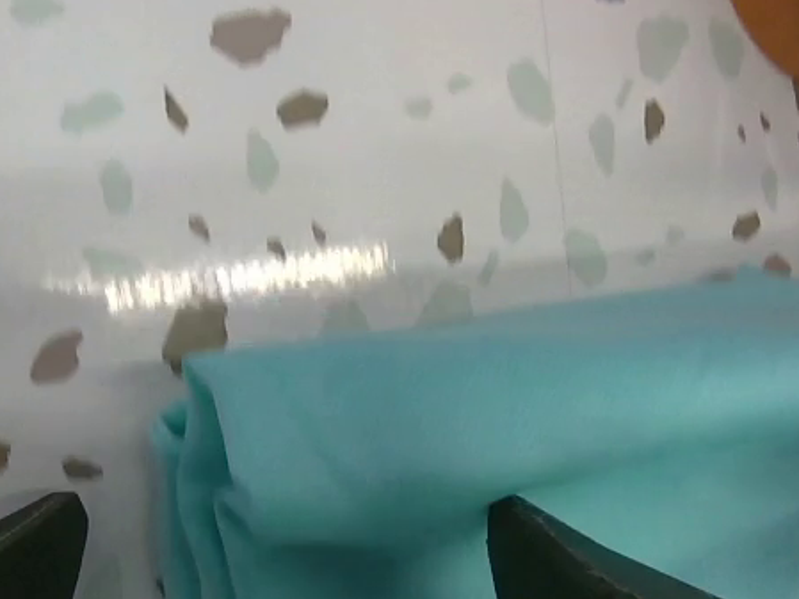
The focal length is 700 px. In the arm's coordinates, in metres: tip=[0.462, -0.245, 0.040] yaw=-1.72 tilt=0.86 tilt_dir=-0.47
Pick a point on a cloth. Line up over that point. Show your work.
Cloth: pixel (687, 423)
Where the gripper would land: (282, 507)
Error right in the image: about 0.079 m
Error up in the image: about 0.018 m
Image right, in the arm's axes = (cos(yaw), sin(yaw)) = (cos(-1.72), sin(-1.72)) = (-0.149, -0.989)
Image up, in the arm's axes = (-sin(yaw), cos(yaw)) = (0.989, -0.149)
Move = error right * image right + error up * image up = 0.079 * (-0.149, -0.989) + 0.018 * (0.989, -0.149) = (0.006, -0.081) m
Goal = tip + move = (0.462, -0.245) + (0.006, -0.081) = (0.468, -0.326) m
Distance to move = sqrt(0.006^2 + (-0.081)^2) = 0.081 m
Lined up before moving (within 0.02 m)? 0.081 >= 0.02, so no
